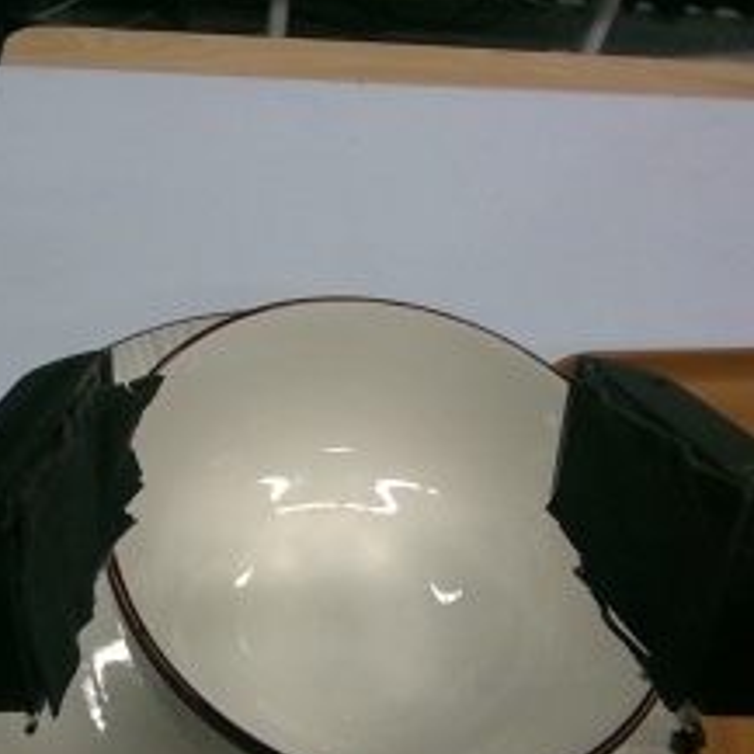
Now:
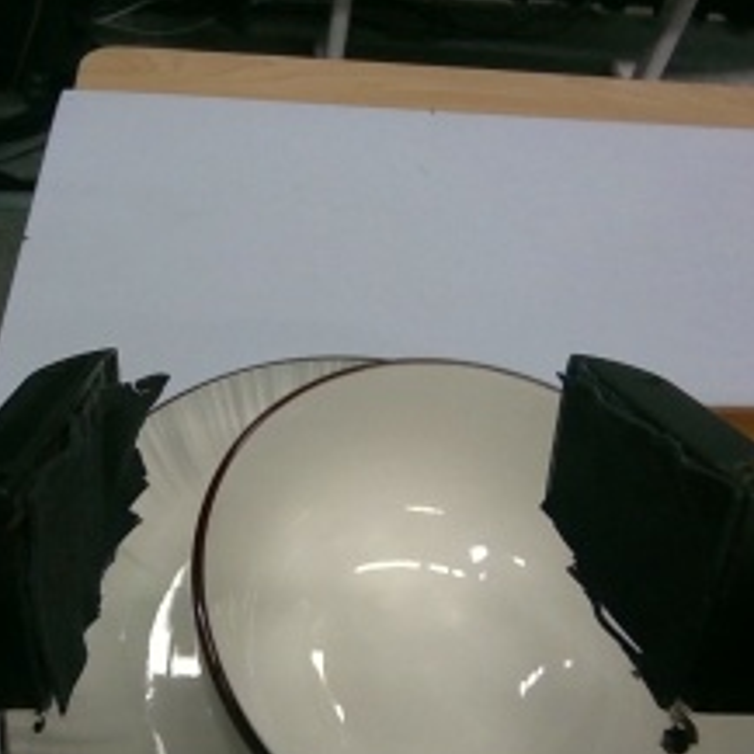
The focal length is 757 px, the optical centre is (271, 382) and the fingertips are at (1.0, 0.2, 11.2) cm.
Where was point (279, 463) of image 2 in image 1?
[205, 407]
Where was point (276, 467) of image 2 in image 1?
[200, 410]
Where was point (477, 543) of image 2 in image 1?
[401, 481]
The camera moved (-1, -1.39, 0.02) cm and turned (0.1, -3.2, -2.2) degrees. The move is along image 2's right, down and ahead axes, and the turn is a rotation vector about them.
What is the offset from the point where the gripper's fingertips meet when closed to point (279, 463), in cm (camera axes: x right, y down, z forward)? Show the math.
Same point in image 1: (205, 407)
Lens distortion: small
With the camera's turn undone = (205, 407) rotated by (-0.1, 3.2, 2.2) degrees = (246, 407)
Disparity in y = 407 - 463 = -56 px
Pixels from centre = 407 - 382 = 25 px
Depth = (focal length · move down - pixels from centre · move ahead) / disparity = (757 · (-1.39) - 25 · 0.02) / (-56) = (-1052.23 - 0.5) / (-56) = -1052.73 / (-56) = 18.8 cm
Right of the camera = (x - centre x) · depth / focal length = (279 - 271) · 18.8 / 757 = 0.2 cm
Down from the camera = (y - centre y) · depth / focal length = (463 - 382) · 18.8 / 757 = 2.0 cm
Offset = (right, down, depth) - fingertips = (0.2, 2.0, 18.8) - (1.0, 0.2, 11.2) = (-0.8, 1.8, 7.6) cm
If I closed now, would that point be between the fingertips? no
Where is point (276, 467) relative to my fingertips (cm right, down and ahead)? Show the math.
Same point in image 1: (200, 410)
Lens distortion: small
With the camera's turn undone = (200, 410) rotated by (-0.1, 3.2, 2.2) degrees = (241, 409)
Disparity in y = 409 - 467 = -58 px
Pixels from centre = 409 - 382 = 27 px
Depth = (focal length · move down - pixels from centre · move ahead) / disparity = (757 · (-1.39) - 27 · 0.02) / (-58) = (-1052.23 - 0.54) / (-58) = -1052.77 / (-58) = 18.2 cm
Right of the camera = (x - centre x) · depth / focal length = (276 - 271) · 18.2 / 757 = 0.1 cm
Down from the camera = (y - centre y) · depth / focal length = (467 - 382) · 18.2 / 757 = 2.0 cm
Offset = (right, down, depth) - fingertips = (0.1, 2.0, 18.2) - (1.0, 0.2, 11.2) = (-0.9, 1.8, 7.0) cm
If I closed now, would that point be between the fingertips? no
